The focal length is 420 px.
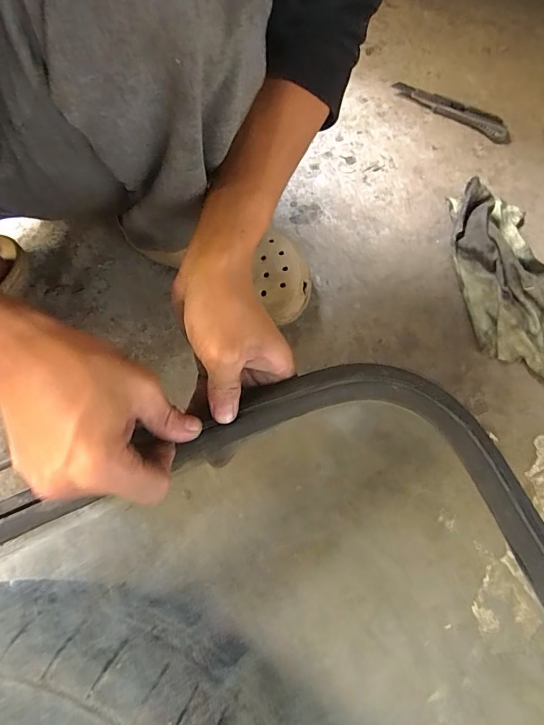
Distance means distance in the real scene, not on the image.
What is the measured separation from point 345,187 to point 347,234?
0.079 metres

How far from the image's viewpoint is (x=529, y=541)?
0.246 metres

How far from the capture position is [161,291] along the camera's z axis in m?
0.511

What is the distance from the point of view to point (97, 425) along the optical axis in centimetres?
20.7

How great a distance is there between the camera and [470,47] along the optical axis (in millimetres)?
653

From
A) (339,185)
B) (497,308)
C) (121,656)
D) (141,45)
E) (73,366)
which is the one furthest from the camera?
(339,185)

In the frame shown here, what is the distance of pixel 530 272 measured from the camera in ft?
1.577

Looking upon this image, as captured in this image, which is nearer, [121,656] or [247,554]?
[121,656]

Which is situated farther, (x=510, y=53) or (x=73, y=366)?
(x=510, y=53)

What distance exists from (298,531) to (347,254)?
322 millimetres

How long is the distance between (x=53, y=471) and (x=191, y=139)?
6.89 inches

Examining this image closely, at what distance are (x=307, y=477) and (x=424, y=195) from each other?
0.403 metres

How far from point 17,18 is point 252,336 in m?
0.178

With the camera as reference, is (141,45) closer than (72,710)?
Yes

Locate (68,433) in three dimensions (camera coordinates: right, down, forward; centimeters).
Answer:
(-9.6, 3.2, 20.4)

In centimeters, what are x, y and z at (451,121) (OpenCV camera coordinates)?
(27.2, -36.6, 59.4)

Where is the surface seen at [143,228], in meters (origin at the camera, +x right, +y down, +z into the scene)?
(-0.113, -0.120, 0.362)

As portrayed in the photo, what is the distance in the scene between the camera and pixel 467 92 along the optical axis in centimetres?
62.3

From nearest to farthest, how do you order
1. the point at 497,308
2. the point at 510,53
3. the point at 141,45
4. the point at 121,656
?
1. the point at 141,45
2. the point at 121,656
3. the point at 497,308
4. the point at 510,53

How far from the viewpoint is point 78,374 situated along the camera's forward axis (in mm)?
208

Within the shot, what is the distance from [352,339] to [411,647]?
29.4 centimetres

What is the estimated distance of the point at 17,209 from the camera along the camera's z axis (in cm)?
38.0

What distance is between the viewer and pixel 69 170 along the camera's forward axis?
0.294 meters
